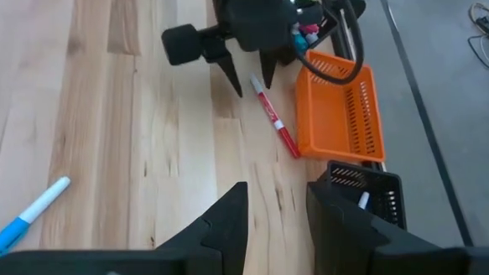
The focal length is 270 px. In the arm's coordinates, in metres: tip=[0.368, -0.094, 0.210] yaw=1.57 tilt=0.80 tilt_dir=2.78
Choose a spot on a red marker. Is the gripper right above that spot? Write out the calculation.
Red marker: at (274, 117)
Where the gripper would land: (192, 228)
Error right in the image ≈ 0.101 m
Error up in the image ≈ 0.150 m
Image right, in the arm's axes = (cos(yaw), sin(yaw)) = (cos(1.57), sin(1.57)) = (0.001, 1.000)
Image up, in the arm's axes = (-sin(yaw), cos(yaw)) = (-1.000, 0.001)
Move = error right × image right + error up × image up = 0.101 × (0.001, 1.000) + 0.150 × (-1.000, 0.001) = (-0.150, 0.101) m
New position = tip + move = (0.368, -0.094) + (-0.150, 0.101) = (0.218, 0.007) m
Distance to move = √((-0.150)² + 0.101²) = 0.181 m
Lined up (within 0.02 m)? 0.181 ≥ 0.02, so no
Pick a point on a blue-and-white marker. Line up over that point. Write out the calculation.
Blue-and-white marker: at (28, 214)
Where the gripper would land: (192, 228)
Error right in the image ≈ -0.154 m
Error up in the image ≈ 0.008 m
Image right, in the arm's axes = (cos(yaw), sin(yaw)) = (cos(1.57), sin(1.57)) = (0.001, 1.000)
Image up, in the arm's axes = (-sin(yaw), cos(yaw)) = (-1.000, 0.001)
Move = error right × image right + error up × image up = -0.154 × (0.001, 1.000) + 0.008 × (-1.000, 0.001) = (-0.008, -0.154) m
New position = tip + move = (0.368, -0.094) + (-0.008, -0.154) = (0.360, -0.248) m
Distance to move = √((-0.008)² + (-0.154)²) = 0.154 m
Lined up already (within 0.02 m)? 0.154 ≥ 0.02, so no
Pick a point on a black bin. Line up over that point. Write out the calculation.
Black bin: at (363, 197)
Where the gripper would land: (192, 228)
Error right in the image ≈ 0.233 m
Error up in the image ≈ 0.047 m
Image right, in the arm's axes = (cos(yaw), sin(yaw)) = (cos(1.57), sin(1.57)) = (0.001, 1.000)
Image up, in the arm's axes = (-sin(yaw), cos(yaw)) = (-1.000, 0.001)
Move = error right × image right + error up × image up = 0.233 × (0.001, 1.000) + 0.047 × (-1.000, 0.001) = (-0.047, 0.233) m
New position = tip + move = (0.368, -0.094) + (-0.047, 0.233) = (0.321, 0.139) m
Distance to move = √((-0.047)² + 0.233²) = 0.238 m
Lined up already (within 0.02 m)? 0.238 ≥ 0.02, so no
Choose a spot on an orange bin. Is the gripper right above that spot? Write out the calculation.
Orange bin: at (338, 109)
Where the gripper would land: (192, 228)
Error right in the image ≈ 0.215 m
Error up in the image ≈ 0.186 m
Image right, in the arm's axes = (cos(yaw), sin(yaw)) = (cos(1.57), sin(1.57)) = (0.001, 1.000)
Image up, in the arm's axes = (-sin(yaw), cos(yaw)) = (-1.000, 0.001)
Move = error right × image right + error up × image up = 0.215 × (0.001, 1.000) + 0.186 × (-1.000, 0.001) = (-0.186, 0.215) m
New position = tip + move = (0.368, -0.094) + (-0.186, 0.215) = (0.182, 0.121) m
Distance to move = √((-0.186)² + 0.215²) = 0.284 m
Lined up (within 0.02 m)? 0.284 ≥ 0.02, so no
